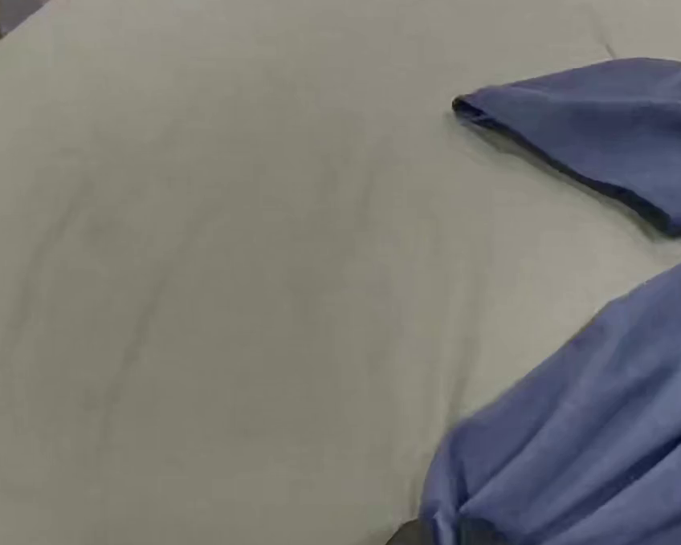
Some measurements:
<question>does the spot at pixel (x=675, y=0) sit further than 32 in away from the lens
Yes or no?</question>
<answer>No</answer>
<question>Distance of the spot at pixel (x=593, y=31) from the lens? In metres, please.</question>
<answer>About 0.279 m</answer>
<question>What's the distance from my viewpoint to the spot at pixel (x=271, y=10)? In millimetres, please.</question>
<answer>About 351 mm</answer>
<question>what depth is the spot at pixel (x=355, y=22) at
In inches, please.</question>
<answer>About 11.9 in</answer>
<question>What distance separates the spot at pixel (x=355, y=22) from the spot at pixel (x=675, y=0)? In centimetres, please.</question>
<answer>About 39.2 cm</answer>
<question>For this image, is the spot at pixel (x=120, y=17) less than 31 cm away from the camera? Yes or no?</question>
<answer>No</answer>
